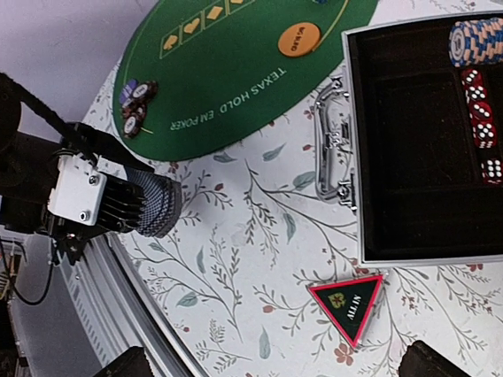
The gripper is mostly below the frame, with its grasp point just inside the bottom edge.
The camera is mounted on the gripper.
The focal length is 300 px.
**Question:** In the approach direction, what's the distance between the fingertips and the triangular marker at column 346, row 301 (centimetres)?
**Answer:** 10.5 cm.

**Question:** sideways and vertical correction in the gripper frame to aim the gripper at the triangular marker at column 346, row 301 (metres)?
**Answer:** Right 0.055 m / down 0.067 m.

